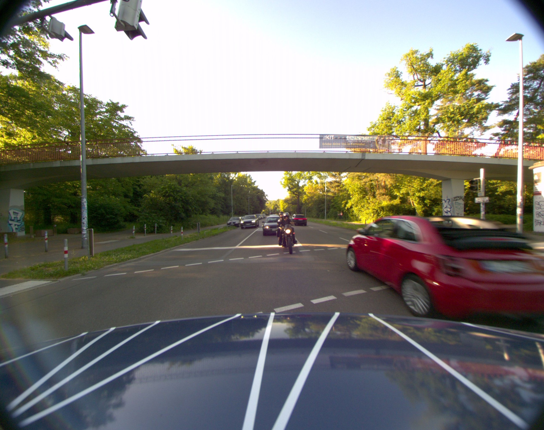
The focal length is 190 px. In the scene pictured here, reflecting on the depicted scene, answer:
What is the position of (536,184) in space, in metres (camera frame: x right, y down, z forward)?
(14.80, -1.84, 10.72)

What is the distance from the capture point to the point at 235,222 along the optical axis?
26931 millimetres

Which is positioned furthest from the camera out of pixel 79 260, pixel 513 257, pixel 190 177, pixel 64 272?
pixel 190 177

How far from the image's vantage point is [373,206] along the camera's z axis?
25.8 meters

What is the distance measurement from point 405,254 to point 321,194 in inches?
1895

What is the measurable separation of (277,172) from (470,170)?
14376 mm

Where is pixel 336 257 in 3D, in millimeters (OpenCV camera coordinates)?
(2389, 1498, 7161)

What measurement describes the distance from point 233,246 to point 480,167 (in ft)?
58.4

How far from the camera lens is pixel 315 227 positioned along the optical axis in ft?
72.5

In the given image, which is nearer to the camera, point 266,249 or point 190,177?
point 266,249

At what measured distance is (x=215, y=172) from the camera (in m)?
15.7

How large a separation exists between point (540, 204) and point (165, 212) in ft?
86.5

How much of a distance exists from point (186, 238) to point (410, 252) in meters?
13.8

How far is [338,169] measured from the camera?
14.9 m

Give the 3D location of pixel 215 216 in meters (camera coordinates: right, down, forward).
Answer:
(-10.32, -0.06, 34.28)

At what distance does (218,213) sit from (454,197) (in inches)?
1373

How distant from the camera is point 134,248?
10058 millimetres

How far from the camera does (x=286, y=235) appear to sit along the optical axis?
767 cm

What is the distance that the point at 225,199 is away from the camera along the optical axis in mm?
44365

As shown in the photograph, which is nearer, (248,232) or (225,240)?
(225,240)

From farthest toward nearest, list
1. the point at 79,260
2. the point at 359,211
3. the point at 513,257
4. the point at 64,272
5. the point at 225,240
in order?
the point at 359,211, the point at 225,240, the point at 79,260, the point at 64,272, the point at 513,257

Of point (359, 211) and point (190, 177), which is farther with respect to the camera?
point (359, 211)

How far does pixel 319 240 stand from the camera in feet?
37.3
